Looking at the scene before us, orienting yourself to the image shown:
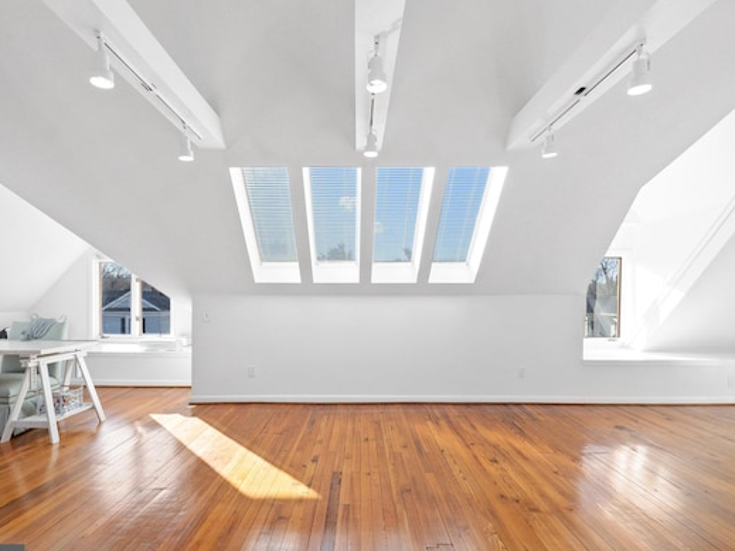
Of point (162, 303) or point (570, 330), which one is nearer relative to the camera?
point (570, 330)

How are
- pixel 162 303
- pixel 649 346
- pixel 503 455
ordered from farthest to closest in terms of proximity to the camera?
pixel 162 303
pixel 649 346
pixel 503 455

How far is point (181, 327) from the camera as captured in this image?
6073 millimetres

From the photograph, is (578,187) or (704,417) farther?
(704,417)

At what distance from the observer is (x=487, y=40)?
244 cm

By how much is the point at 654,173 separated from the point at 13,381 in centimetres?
603

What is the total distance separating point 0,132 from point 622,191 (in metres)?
5.25

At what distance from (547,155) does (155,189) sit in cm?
325

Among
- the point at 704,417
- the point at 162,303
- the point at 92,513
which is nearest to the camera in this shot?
the point at 92,513

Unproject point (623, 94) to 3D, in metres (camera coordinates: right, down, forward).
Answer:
(1.76, -1.24, 2.69)

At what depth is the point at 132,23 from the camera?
196 centimetres

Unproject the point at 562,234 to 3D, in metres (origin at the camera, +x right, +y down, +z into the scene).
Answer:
(1.98, -0.42, 4.00)

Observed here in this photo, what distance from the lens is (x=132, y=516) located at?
2.40m

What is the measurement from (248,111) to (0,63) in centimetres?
164

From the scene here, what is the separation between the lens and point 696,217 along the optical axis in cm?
418

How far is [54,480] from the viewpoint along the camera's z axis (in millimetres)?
2856

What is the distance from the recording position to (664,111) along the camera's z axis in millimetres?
2860

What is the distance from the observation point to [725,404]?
15.4 feet

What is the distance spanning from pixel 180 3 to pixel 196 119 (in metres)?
0.65

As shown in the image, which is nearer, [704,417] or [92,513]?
[92,513]

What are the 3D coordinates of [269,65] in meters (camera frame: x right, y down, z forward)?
(-0.64, -1.38, 2.67)

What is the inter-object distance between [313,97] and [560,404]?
14.2 ft

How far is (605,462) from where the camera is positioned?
3131 mm
